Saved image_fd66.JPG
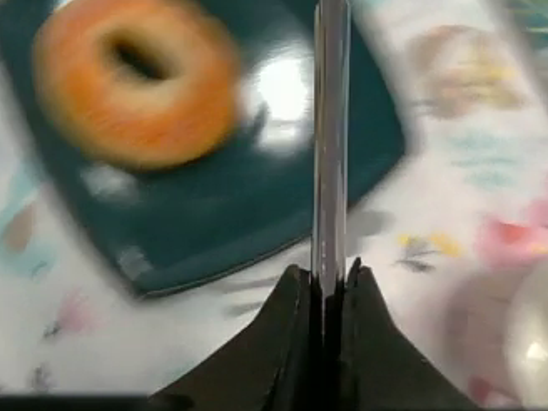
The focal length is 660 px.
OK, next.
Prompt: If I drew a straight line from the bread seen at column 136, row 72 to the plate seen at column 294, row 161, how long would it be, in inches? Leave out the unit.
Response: 3.5

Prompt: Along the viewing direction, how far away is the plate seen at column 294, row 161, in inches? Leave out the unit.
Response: 13.7

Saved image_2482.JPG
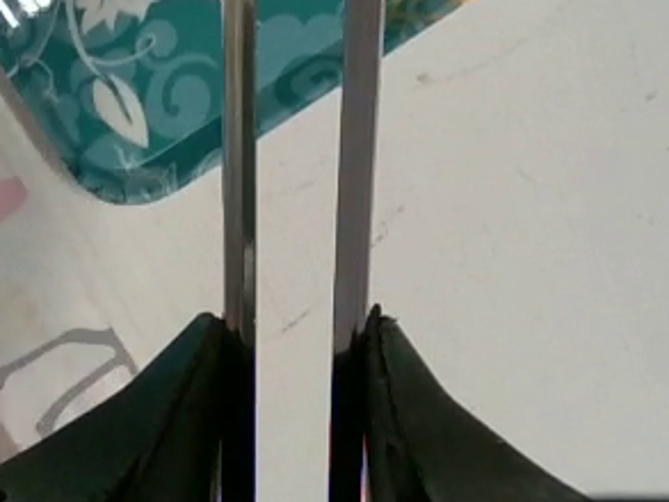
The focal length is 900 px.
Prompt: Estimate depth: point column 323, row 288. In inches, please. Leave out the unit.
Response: 13.2

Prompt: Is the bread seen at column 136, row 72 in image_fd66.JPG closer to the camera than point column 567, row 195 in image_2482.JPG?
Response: yep

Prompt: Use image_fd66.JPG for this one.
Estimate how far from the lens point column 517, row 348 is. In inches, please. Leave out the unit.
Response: 9.9

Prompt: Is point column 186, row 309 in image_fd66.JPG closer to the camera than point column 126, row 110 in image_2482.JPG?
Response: nope

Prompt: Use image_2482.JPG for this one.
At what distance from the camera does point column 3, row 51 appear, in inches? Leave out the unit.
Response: 9.3

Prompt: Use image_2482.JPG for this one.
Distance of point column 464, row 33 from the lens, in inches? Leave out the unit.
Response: 13.0

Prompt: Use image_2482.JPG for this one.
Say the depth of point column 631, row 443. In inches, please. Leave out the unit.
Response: 19.0

